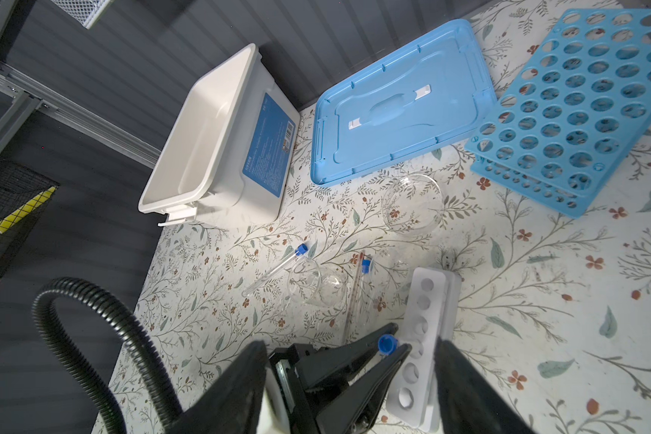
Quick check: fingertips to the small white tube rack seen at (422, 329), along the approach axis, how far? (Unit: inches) 4.9 in
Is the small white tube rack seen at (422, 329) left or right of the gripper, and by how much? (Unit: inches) right by 3.1 in
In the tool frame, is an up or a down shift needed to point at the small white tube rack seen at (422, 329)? down
